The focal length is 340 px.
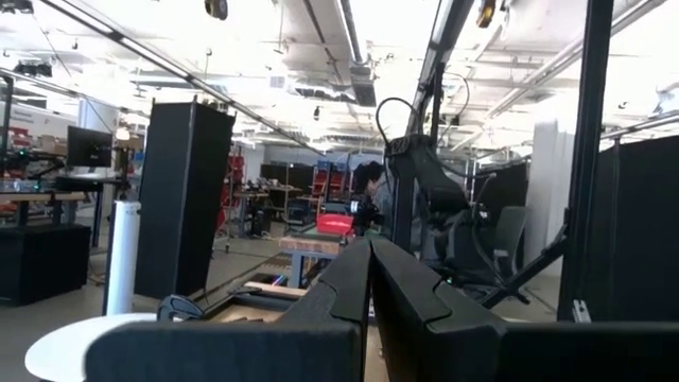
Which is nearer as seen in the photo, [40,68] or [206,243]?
[206,243]

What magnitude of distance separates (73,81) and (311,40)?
3.60 m

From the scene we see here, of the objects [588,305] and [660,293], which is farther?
[660,293]

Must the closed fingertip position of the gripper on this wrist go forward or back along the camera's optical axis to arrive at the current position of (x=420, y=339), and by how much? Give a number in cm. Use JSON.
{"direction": "back", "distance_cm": 4.9}

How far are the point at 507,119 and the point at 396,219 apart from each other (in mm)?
4977

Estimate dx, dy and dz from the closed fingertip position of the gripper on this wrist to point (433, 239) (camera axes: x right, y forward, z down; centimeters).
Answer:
(12.5, 39.7, 4.8)

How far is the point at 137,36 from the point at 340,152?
313.7 cm

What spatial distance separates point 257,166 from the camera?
5.55 m

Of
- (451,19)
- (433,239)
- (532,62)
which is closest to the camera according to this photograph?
(433,239)

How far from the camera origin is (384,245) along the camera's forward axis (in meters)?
0.10

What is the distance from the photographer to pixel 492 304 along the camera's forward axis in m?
0.72

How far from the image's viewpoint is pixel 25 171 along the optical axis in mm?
3286

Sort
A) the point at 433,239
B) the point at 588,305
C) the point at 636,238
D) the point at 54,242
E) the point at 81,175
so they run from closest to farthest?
the point at 433,239
the point at 588,305
the point at 636,238
the point at 54,242
the point at 81,175

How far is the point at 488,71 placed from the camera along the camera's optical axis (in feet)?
13.82

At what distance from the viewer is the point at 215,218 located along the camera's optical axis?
11.067 feet

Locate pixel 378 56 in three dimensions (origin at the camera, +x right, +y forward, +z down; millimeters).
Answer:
(439, 4121, -1645)

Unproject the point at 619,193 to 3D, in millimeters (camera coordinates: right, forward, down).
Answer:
(2139, 2619, 0)

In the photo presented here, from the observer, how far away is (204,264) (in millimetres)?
3297

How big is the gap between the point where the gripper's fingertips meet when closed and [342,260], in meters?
0.03

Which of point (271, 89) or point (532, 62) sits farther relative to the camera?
point (271, 89)

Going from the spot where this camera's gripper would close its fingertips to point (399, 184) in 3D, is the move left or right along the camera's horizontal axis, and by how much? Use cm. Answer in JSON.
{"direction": "right", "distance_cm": 10.9}

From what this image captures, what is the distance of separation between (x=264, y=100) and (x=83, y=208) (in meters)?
2.82

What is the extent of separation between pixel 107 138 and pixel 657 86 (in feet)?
20.69

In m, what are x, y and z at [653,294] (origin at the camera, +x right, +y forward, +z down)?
(2.070, 2.259, 0.671)

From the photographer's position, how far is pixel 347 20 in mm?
3220

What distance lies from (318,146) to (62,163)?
3.25 meters

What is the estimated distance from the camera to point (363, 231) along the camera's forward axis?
6.372 ft
